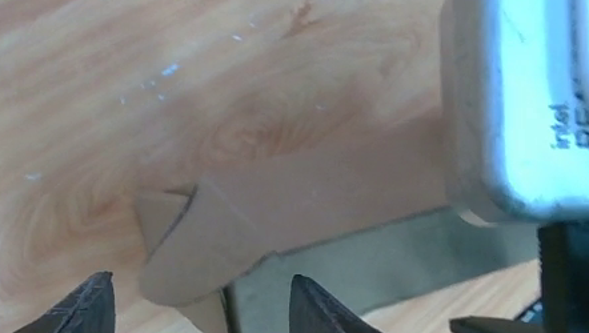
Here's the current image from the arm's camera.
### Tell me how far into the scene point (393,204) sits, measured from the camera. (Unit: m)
It's about 0.189 m away.

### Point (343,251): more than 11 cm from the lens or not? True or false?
True.

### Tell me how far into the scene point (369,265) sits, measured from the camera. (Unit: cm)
The depth is 18.7 cm.

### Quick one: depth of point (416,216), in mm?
About 188 mm from the camera.

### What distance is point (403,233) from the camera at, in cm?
Around 18.8 cm.

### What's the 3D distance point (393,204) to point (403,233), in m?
approx 0.010 m

